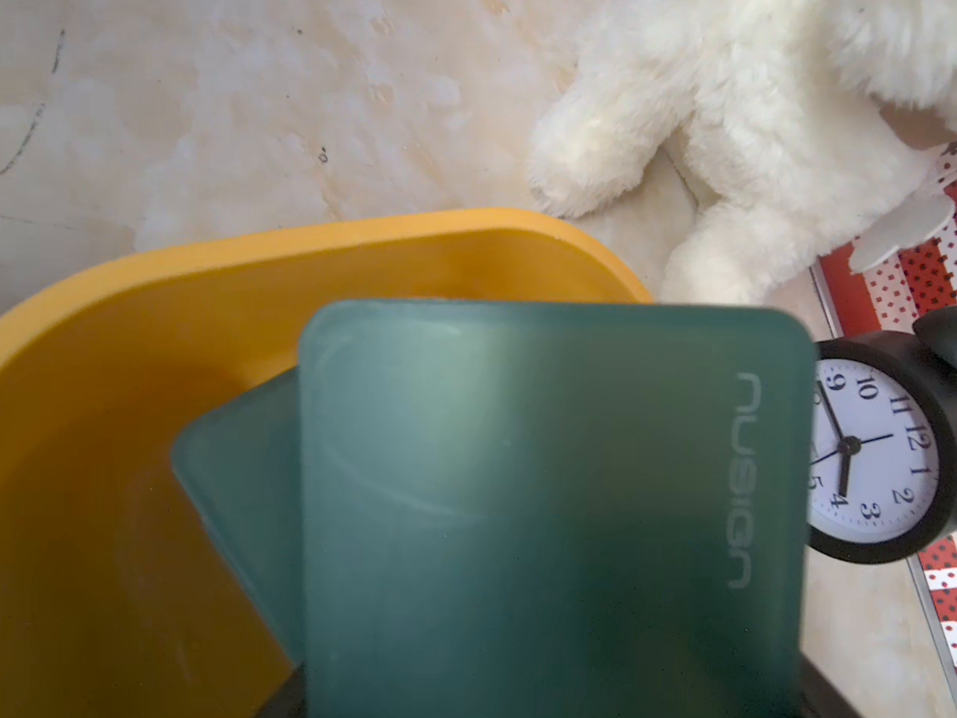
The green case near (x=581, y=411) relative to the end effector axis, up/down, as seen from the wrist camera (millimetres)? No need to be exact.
up by 54 mm

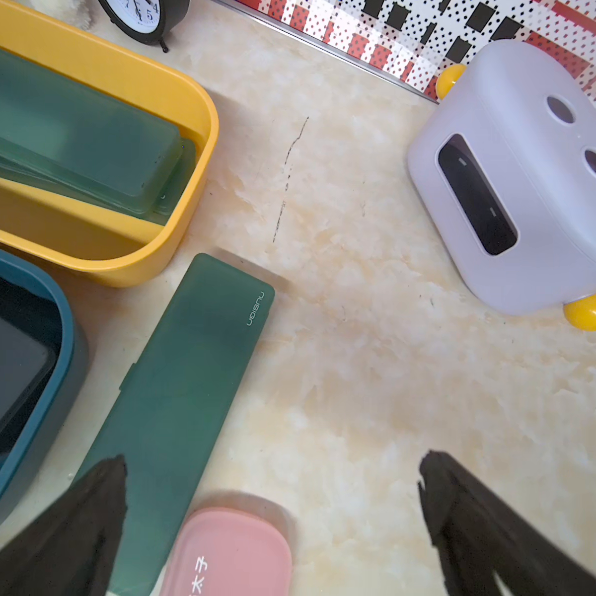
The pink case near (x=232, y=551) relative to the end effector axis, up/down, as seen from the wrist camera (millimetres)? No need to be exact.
down by 152 mm

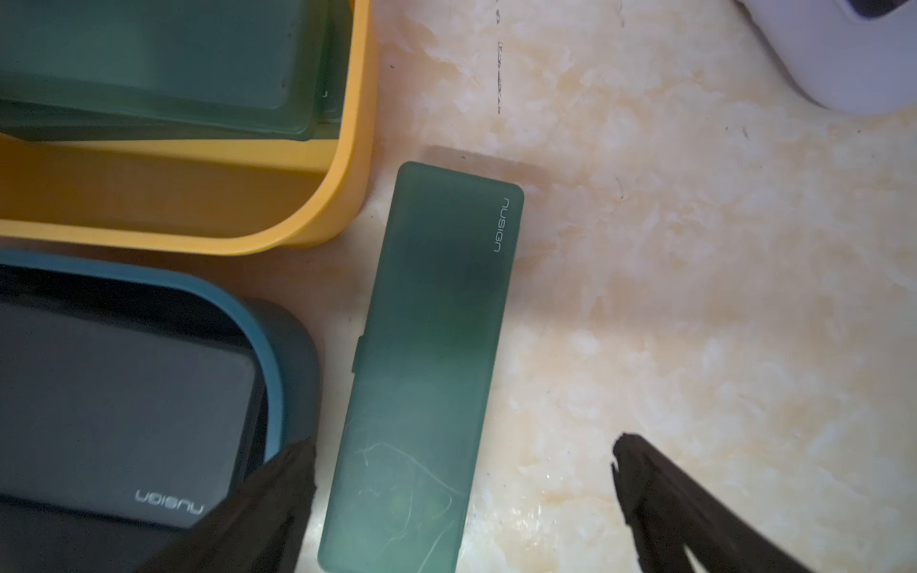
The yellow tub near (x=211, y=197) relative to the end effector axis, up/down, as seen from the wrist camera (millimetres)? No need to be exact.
up by 45 mm

